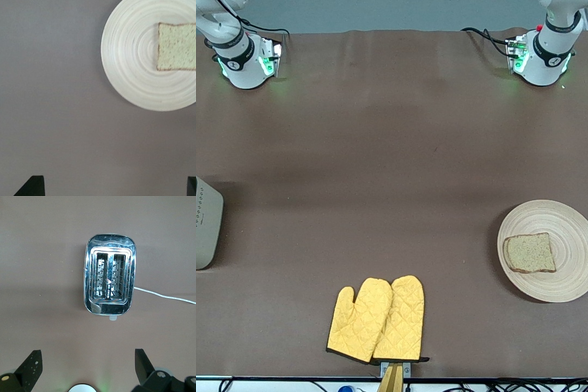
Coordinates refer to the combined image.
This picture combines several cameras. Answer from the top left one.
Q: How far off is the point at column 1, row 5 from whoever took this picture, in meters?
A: Maybe 0.667 meters.
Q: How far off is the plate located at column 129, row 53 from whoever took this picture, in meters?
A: Maybe 0.606 meters.
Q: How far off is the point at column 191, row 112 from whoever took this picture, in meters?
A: Maybe 0.623 meters.
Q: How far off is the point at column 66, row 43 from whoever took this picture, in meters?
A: Maybe 0.653 meters.
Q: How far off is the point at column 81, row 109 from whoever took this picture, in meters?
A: Maybe 0.679 meters.
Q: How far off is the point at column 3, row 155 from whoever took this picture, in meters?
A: Maybe 0.752 meters.
